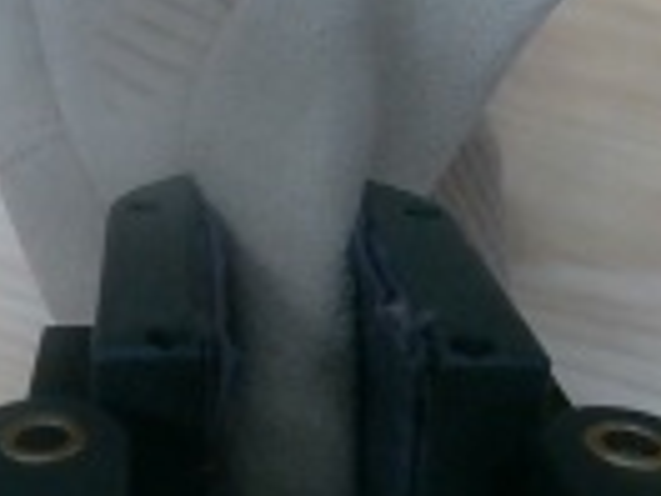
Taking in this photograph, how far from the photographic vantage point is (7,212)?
157mm

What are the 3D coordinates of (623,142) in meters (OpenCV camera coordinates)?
(0.041, -0.015, 0.164)

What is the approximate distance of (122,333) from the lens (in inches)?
3.05

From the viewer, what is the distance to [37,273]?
0.489 feet

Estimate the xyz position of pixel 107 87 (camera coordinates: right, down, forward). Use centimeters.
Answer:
(-3.0, -2.1, 14.1)

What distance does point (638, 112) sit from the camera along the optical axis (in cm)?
16.6

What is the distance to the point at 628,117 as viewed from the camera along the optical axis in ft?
0.543

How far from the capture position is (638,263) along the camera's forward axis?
0.156m

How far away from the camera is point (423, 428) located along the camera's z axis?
0.256ft

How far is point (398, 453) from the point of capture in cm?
8.2

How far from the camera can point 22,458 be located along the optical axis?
2.68 inches

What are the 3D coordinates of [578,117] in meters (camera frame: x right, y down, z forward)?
(0.035, -0.019, 0.165)
